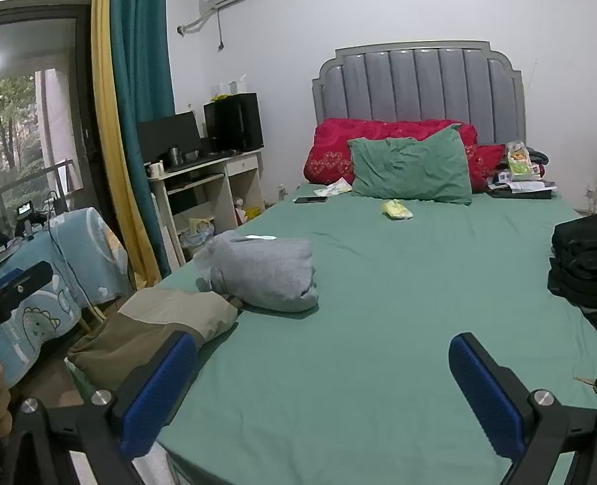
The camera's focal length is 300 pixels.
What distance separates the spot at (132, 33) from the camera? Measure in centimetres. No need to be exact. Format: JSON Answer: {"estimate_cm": 144}
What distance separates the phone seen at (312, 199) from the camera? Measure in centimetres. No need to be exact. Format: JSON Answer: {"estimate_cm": 154}
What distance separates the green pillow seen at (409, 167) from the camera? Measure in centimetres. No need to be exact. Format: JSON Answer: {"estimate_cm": 130}
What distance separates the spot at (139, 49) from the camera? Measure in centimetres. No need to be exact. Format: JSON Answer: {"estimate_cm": 159}
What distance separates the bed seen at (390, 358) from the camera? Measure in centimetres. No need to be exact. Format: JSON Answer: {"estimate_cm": 50}
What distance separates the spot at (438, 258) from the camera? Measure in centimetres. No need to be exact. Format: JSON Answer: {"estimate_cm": 80}
